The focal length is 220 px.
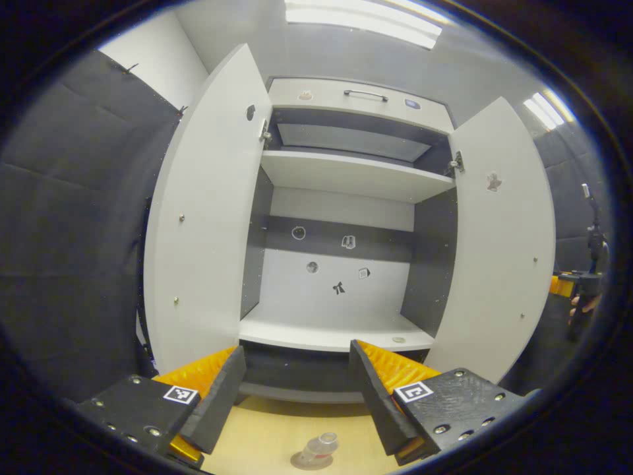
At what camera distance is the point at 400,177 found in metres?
0.50

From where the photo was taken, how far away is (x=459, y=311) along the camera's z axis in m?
0.37

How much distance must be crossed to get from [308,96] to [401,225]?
56.1 centimetres

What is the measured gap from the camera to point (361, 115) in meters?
0.47

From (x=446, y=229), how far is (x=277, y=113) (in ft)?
1.92

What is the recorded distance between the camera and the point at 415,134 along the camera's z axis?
1.710 feet

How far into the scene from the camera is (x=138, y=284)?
804 millimetres

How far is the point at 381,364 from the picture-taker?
103 millimetres

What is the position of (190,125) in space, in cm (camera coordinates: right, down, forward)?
(-12.9, -13.9, 16.6)

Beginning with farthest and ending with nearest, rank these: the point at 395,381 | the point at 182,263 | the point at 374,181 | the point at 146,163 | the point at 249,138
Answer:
the point at 146,163
the point at 374,181
the point at 249,138
the point at 182,263
the point at 395,381

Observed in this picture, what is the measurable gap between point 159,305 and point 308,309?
0.58m

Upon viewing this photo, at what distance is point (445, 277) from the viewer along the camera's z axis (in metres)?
0.47

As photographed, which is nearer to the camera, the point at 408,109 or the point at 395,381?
the point at 395,381

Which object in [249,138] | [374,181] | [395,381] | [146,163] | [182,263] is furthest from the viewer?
[146,163]

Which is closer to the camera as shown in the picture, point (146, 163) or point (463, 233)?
point (463, 233)

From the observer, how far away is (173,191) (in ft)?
0.56

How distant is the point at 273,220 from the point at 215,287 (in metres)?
0.43

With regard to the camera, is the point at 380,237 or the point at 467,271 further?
the point at 380,237

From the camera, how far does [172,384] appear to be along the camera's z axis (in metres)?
0.07

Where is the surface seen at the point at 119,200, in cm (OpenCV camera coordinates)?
(-95.8, -22.1, 68.5)

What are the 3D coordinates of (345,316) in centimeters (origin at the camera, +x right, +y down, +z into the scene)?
(10.3, 29.2, 64.7)

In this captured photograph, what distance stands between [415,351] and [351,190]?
599mm

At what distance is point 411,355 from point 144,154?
160.5cm
